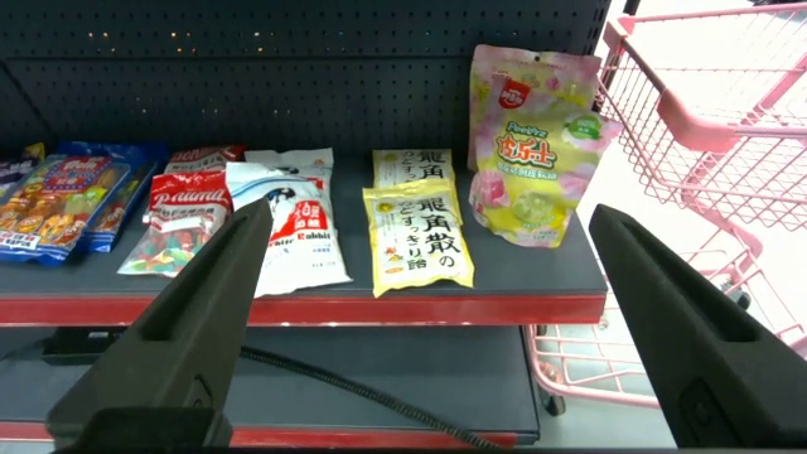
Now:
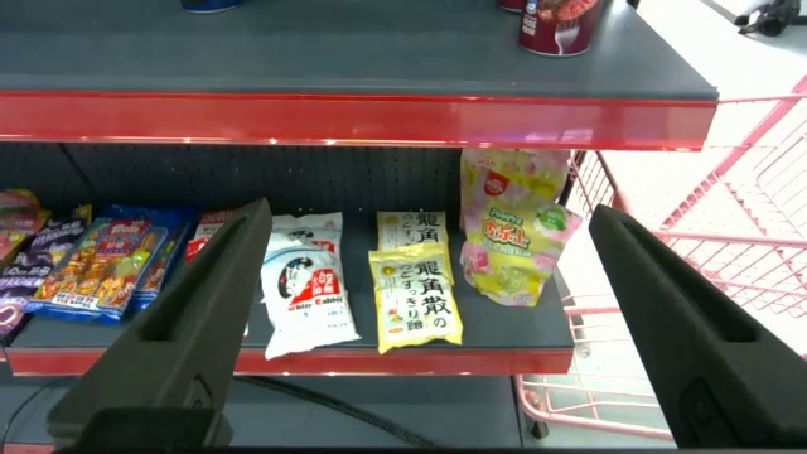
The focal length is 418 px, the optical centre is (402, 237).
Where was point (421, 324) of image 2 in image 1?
[425, 263]
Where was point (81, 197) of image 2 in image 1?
[33, 134]
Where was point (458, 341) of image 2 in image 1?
[469, 283]
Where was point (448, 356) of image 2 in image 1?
[456, 302]
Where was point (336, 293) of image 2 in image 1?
[322, 228]
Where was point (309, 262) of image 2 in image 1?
[291, 193]
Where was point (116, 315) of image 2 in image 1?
[61, 256]
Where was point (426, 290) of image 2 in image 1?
[430, 227]
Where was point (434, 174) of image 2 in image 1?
[438, 105]
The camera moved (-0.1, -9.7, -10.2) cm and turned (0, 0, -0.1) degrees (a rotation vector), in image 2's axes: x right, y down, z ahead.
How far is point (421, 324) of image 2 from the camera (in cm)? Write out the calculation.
Match in image 1: (425, 263)
Lens distortion: small
With the camera's turn undone = (425, 263) rotated by (0, 0, 0.1) degrees = (425, 263)
Disparity in y = 263 - 324 = -61 px
Pixels from centre = 263 - 237 = 26 px
Depth = (focal length · move down - pixels from centre · move ahead) / disparity = (418 · (-9.7) - 26 · (-10.2)) / (-61) = (-4054.6 - (-265.2)) / (-61) = -3789.4 / (-61) = 62.1 cm
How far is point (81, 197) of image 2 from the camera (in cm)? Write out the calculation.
Match in image 1: (33, 134)
Lens distortion: small
With the camera's turn undone = (33, 134) rotated by (0, 0, 0.1) degrees = (33, 133)
Disparity in y = 133 - 197 = -64 px
Pixels from centre = 133 - 237 = -104 px
Depth = (focal length · move down - pixels from centre · move ahead) / disparity = (418 · (-9.7) - (-104) · (-10.2)) / (-64) = (-4054.6 - 1060.8) / (-64) = -5115.4 / (-64) = 79.9 cm
